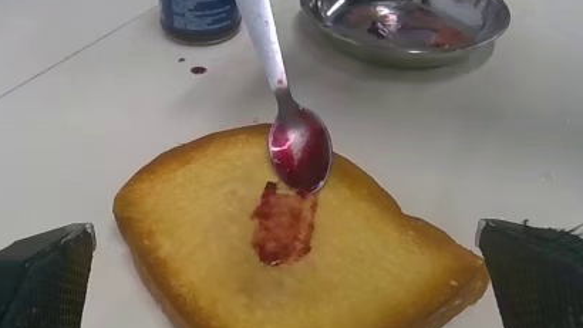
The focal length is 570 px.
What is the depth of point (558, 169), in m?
0.29
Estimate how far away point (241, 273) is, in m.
0.22
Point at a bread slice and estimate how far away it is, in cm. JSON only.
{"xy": [360, 280], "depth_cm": 21.3}
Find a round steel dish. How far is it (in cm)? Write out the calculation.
Pixel: (432, 31)
Opposite edges: (302, 6), (498, 36)
Size in the image = sqrt((498 - 302)**2 + (36 - 6)**2) = 198 px
Physical size ~ 13.0 cm
Depth = focal length * physical size / size in the image = 570 * 13.0 / 198 = 37.4 cm
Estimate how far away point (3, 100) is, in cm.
33.5
